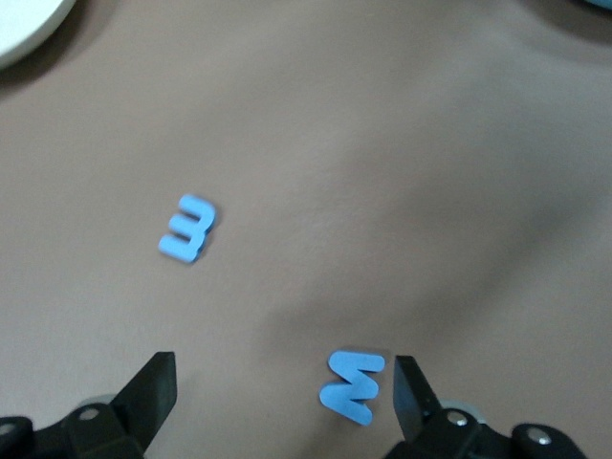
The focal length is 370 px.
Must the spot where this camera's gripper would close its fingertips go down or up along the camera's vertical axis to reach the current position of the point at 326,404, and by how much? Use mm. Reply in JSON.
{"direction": "down", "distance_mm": 33}

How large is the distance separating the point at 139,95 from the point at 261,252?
0.136 m

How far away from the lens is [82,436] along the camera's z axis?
0.309ft

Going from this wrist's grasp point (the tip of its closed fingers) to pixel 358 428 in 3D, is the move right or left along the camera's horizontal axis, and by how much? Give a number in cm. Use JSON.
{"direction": "right", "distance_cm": 3.8}

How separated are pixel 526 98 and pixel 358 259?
0.167m

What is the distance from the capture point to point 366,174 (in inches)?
9.53

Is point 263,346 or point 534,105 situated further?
point 534,105

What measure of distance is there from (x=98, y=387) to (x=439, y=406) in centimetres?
19.1

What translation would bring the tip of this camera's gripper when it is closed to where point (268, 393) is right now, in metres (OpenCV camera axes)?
(-0.013, 0.030, 0.049)

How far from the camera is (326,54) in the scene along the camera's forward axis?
25.9 centimetres

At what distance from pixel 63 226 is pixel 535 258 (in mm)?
298

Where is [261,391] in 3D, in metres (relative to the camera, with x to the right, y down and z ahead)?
(-0.028, 0.091, 0.213)

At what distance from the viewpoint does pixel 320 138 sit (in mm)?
246

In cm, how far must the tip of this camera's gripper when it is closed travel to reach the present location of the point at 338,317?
6.6

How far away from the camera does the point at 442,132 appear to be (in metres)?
0.250

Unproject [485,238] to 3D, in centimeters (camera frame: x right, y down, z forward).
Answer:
(11.3, 0.3, 23.6)

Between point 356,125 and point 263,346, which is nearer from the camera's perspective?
point 263,346

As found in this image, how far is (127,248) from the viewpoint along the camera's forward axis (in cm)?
22.7

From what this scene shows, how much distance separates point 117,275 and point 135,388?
0.122 meters

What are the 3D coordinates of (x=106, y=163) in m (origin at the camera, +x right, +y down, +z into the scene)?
(-0.130, -0.045, 0.237)

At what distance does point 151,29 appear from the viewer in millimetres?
258

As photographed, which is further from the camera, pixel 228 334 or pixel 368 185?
pixel 368 185

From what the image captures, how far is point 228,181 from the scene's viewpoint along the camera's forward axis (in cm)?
23.8

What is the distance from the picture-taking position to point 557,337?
0.226 m

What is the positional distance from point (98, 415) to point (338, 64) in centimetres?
24.2
